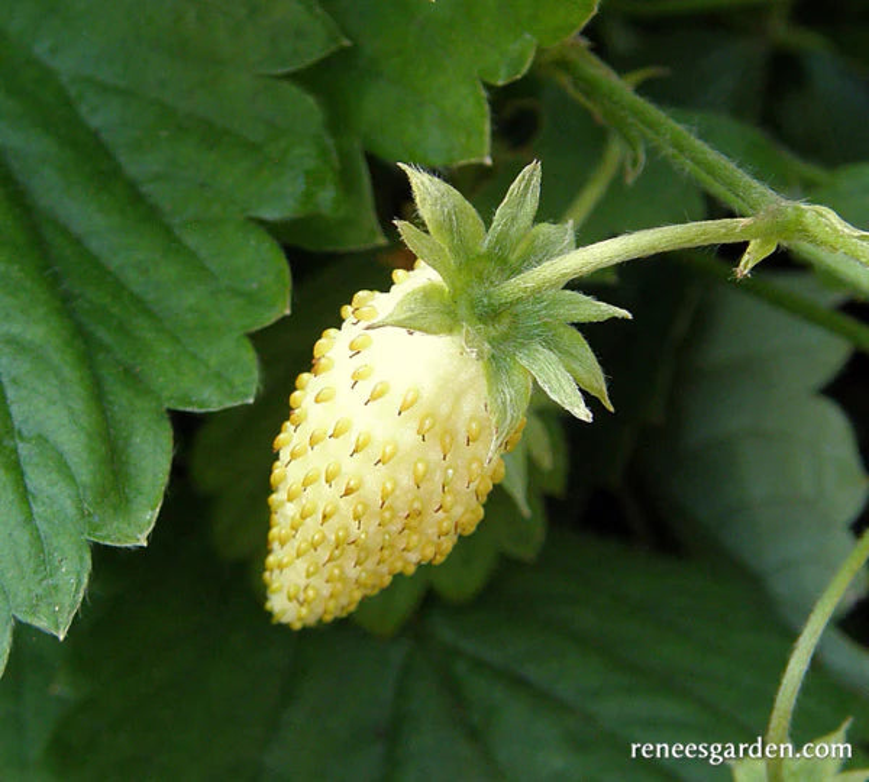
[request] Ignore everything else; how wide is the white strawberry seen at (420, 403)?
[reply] 0.011m
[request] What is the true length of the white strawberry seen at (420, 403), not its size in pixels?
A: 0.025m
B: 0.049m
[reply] A
